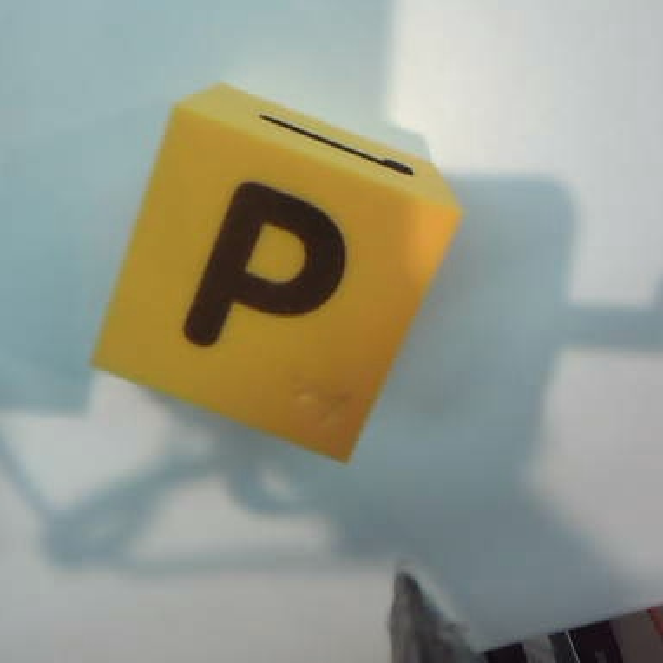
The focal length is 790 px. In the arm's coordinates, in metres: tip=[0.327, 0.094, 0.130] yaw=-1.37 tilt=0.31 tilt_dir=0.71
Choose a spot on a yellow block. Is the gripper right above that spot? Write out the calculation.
Yellow block: pixel (292, 240)
Where the gripper would land: (229, 414)
Offset right in the picture ≈ 0.010 m
Offset up in the picture ≈ 0.034 m
Picture right, in the arm's axes = (cos(yaw), sin(yaw)) = (cos(-1.37), sin(-1.37)) = (0.199, -0.980)
Picture up, in the arm's axes = (-sin(yaw), cos(yaw)) = (0.980, 0.199)
Move = offset right × picture right + offset up × picture up = 0.010 × (0.199, -0.980) + 0.034 × (0.980, 0.199) = (0.035, -0.003) m
Target = tip + move = (0.327, 0.094) + (0.035, -0.003) = (0.362, 0.091) m
Distance to move = √(0.035² + (-0.003)²) = 0.035 m
Lined up (within 0.02 m)? 0.035 ≥ 0.02, so no
